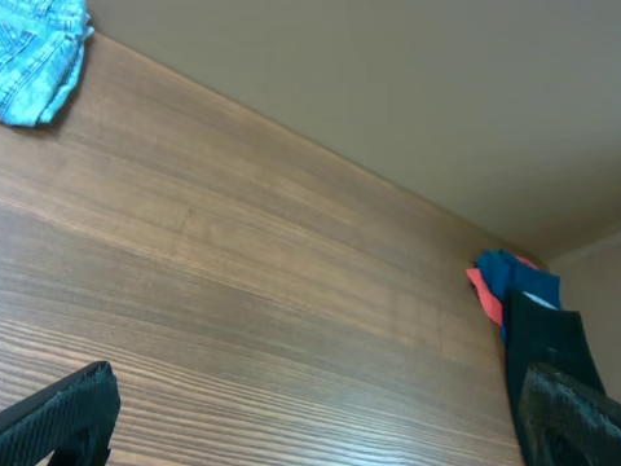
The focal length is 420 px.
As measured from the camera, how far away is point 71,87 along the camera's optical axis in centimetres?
58.1

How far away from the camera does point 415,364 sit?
67.1cm

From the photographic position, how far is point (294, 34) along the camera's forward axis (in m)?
0.67

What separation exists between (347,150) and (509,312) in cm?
46.6

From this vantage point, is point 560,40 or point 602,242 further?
point 602,242

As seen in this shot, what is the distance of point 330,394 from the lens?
1.838 feet

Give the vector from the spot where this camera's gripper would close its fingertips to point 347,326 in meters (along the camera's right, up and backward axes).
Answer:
(0.054, -0.109, -0.542)

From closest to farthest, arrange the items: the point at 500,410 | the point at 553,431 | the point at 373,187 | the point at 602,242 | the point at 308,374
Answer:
the point at 553,431 → the point at 308,374 → the point at 500,410 → the point at 373,187 → the point at 602,242

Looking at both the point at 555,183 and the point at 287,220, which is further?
the point at 555,183

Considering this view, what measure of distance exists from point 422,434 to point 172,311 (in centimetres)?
39.6

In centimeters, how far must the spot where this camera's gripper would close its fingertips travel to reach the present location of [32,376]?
41.9

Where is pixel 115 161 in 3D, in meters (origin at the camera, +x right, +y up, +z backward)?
(-0.265, 0.098, -0.579)

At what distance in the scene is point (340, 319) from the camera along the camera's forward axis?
2.095 ft

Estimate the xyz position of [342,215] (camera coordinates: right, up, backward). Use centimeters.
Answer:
(5.8, 3.2, -76.7)

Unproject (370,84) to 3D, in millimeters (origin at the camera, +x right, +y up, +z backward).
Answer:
(105, 257, -726)

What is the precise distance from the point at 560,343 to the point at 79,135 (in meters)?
0.93

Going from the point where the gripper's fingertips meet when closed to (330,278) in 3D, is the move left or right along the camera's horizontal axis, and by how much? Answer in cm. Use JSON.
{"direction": "right", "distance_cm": 3.1}

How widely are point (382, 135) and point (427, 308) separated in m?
0.34

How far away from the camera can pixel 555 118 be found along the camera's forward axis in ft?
2.46

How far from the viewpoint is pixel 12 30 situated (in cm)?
56.9

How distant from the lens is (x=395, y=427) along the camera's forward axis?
58.4 cm

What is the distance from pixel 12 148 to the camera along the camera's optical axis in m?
0.51

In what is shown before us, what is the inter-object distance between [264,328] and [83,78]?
1.480ft

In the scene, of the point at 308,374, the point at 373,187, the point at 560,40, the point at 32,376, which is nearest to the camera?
the point at 32,376

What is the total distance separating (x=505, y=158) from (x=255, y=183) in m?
0.51

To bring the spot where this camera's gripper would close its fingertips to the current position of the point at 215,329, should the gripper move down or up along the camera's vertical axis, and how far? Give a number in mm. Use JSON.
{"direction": "down", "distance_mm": 86}
